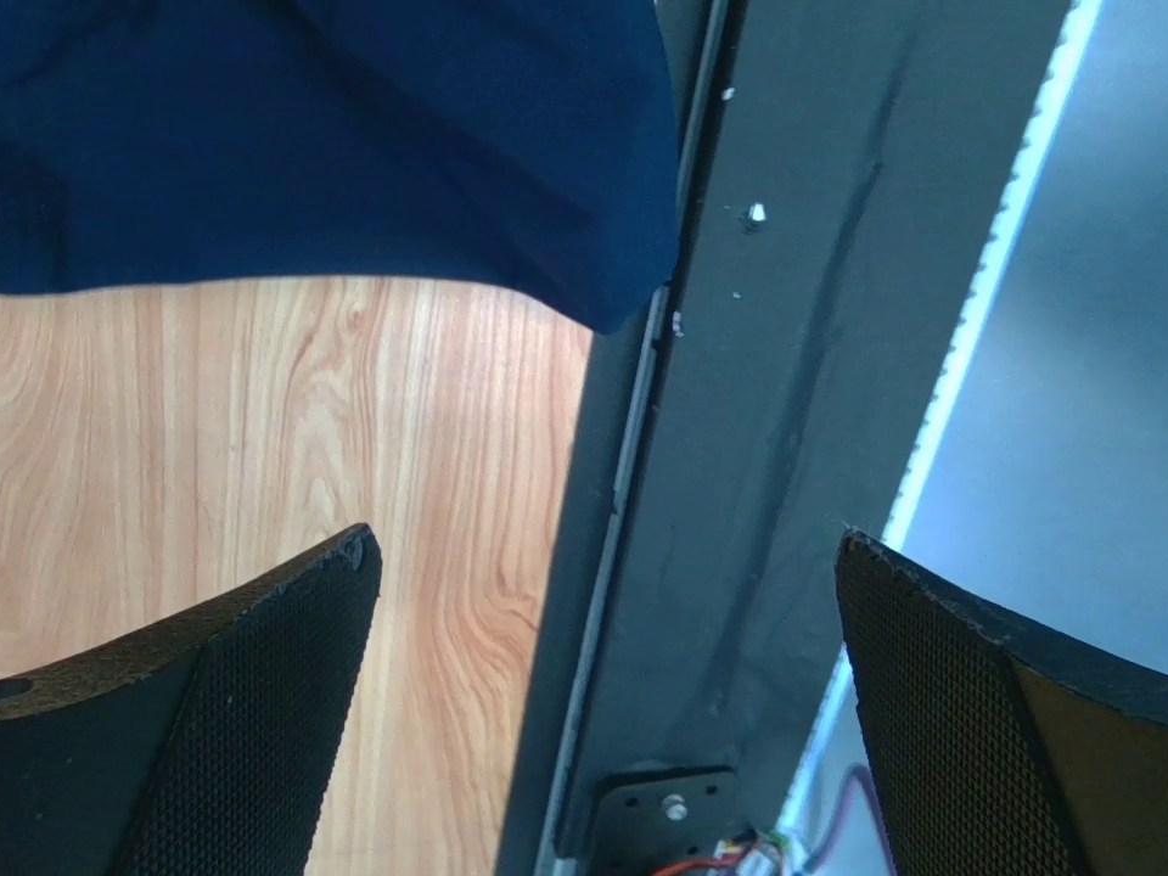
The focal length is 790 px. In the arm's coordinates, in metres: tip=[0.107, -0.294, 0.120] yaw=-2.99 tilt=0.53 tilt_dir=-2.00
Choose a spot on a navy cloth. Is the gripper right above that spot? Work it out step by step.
Navy cloth: at (91, 144)
Going straight down, the gripper lands at: (494, 356)
Error right in the picture ~ -0.095 m
Error up in the picture ~ 0.065 m
Picture right, in the arm's axes = (cos(yaw), sin(yaw)) = (cos(-2.99), sin(-2.99)) = (-0.989, -0.151)
Picture up, in the arm's axes = (-sin(yaw), cos(yaw)) = (0.151, -0.989)
Move = error right * picture right + error up * picture up = -0.095 * (-0.989, -0.151) + 0.065 * (0.151, -0.989) = (0.104, -0.050) m
Target = tip + move = (0.107, -0.294) + (0.104, -0.050) = (0.211, -0.344) m
Length of the move = sqrt(0.104**2 + (-0.050)**2) = 0.115 m
Lined up (within 0.02 m)? 0.115 >= 0.02, so no
